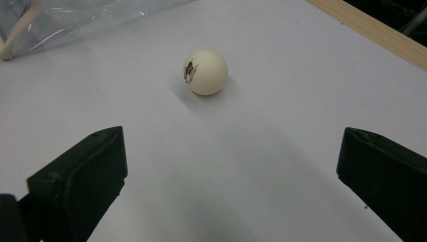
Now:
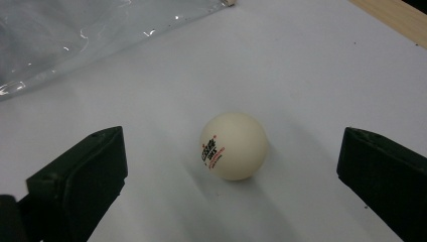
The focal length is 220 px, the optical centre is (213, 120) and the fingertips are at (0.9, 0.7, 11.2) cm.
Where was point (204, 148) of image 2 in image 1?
[186, 68]
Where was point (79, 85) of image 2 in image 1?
[94, 43]
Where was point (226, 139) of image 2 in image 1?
[199, 60]
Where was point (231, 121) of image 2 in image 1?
[203, 51]
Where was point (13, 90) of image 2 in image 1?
[46, 46]
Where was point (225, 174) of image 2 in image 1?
[199, 86]
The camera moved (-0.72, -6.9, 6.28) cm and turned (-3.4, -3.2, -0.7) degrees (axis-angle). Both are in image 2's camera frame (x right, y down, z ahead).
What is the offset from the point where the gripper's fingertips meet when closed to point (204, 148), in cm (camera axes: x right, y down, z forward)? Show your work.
Same point in image 1: (186, 68)
Lens distortion: small
Corrected for the turn = (186, 68) rotated by (3.4, 3.2, 0.7) degrees = (199, 54)
Parallax in y = 54 − 148 = -94 px
Pixels from centre = 54 − 120 = -66 px
Depth = (focal length × move down − pixels from centre × move ahead) ÷ parallax = (220 × (-6.9) − (-66) × 6.28) ÷ (-94) = (-1518 − (-414.48)) ÷ (-94) = -1103.52 ÷ (-94) = 11.7 cm
Right of the camera = (x − centre x) × depth ÷ focal length = (204 − 213) × 11.7 ÷ 220 = -0.5 cm
Down from the camera = (y − centre y) × depth ÷ focal length = (148 − 120) × 11.7 ÷ 220 = 1.5 cm
From the fingertips = (right, down, depth) − fingertips = (-0.5, 1.5, 11.7) − (0.9, 0.7, 11.2) = (-1.4, 0.8, 0.5) cm
Between the fingers? yes
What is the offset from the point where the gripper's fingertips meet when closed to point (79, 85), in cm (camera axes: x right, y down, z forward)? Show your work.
Same point in image 1: (94, 43)
Lens distortion: small
Corrected for the turn = (94, 43) rotated by (3.4, 3.2, 0.7) degrees = (108, 29)
Parallax in y = 29 − 85 = -56 px
Pixels from centre = 29 − 120 = -91 px
Depth = (focal length × move down − pixels from centre × move ahead) ÷ parallax = (220 × (-6.9) − (-91) × 6.28) ÷ (-56) = (-1518 − (-571.48)) ÷ (-56) = -946.52 ÷ (-56) = 16.9 cm
Right of the camera ≈ -10.4 cm
Down from the camera ≈ -2.8 cm
From the fingertips = (right, down, depth) − fingertips = (-10.4, -2.8, 16.9) − (0.9, 0.7, 11.2) = (-11.3, -3.5, 5.7) cm
Between the fingers? no
